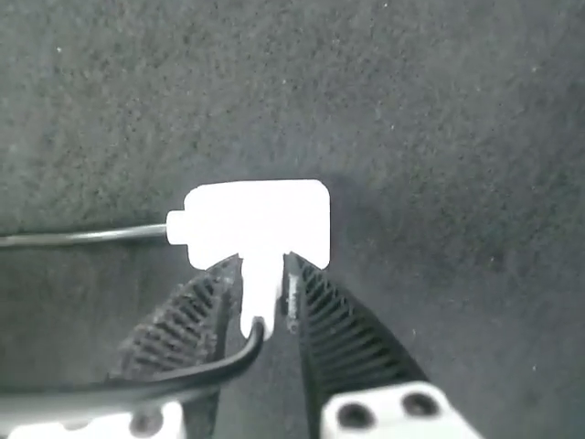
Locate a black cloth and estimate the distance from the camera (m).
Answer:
(439, 110), 0.142 m

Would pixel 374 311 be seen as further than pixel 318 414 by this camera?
Yes

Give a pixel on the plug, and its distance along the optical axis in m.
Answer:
(260, 215), 0.138 m

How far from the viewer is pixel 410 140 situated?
145 millimetres

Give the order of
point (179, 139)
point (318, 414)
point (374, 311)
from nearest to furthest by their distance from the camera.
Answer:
point (318, 414) → point (179, 139) → point (374, 311)

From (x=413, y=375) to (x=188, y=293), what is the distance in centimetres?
5.9

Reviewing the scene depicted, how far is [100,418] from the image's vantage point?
0.07 meters

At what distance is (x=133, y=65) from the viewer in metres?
0.14

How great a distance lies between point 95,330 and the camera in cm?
17.0

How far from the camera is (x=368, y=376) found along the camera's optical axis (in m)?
0.09

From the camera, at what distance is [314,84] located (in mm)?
139

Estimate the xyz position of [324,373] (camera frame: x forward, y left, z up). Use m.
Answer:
(0.086, -0.008, -0.033)

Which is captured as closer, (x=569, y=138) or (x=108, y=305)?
(x=569, y=138)

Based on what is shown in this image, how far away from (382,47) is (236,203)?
7.0 cm

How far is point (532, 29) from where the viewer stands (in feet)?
0.44

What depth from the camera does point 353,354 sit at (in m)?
0.09

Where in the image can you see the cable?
(82,235)

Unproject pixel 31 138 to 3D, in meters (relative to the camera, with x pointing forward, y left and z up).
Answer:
(0.146, 0.089, 0.026)

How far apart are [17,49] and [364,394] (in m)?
0.15

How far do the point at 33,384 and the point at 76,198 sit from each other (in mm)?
89
